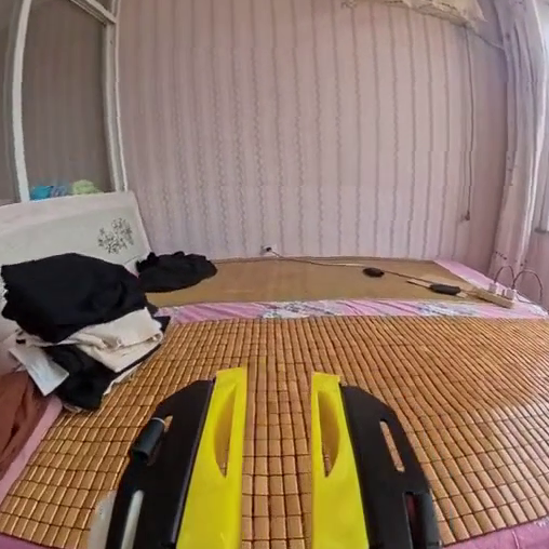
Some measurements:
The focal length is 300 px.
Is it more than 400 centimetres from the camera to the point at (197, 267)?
No.
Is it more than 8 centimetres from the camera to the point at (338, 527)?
No.
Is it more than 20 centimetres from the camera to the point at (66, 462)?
Yes.
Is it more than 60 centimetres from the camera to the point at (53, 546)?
No.
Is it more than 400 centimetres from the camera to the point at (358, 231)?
No.
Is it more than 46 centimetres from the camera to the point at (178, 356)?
Yes.
